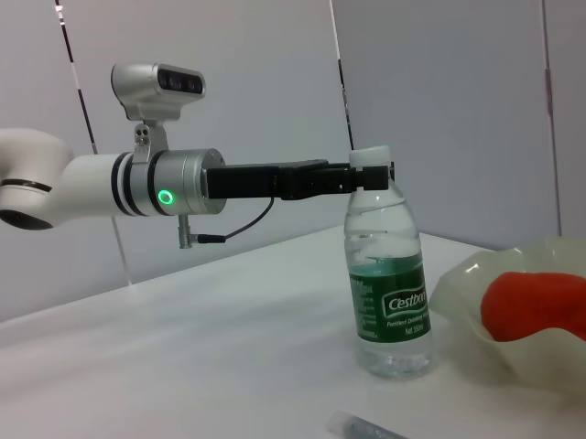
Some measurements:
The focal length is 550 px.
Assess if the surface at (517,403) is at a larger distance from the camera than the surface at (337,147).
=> nope
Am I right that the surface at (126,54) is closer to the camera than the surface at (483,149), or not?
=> nope
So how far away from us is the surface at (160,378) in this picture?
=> I'd say 0.513 m.
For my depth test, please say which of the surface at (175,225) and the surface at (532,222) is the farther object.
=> The surface at (175,225) is further away.
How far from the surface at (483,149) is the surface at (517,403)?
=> About 0.372 m apart.
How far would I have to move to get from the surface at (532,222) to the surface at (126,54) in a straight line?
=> I get 0.590 m.
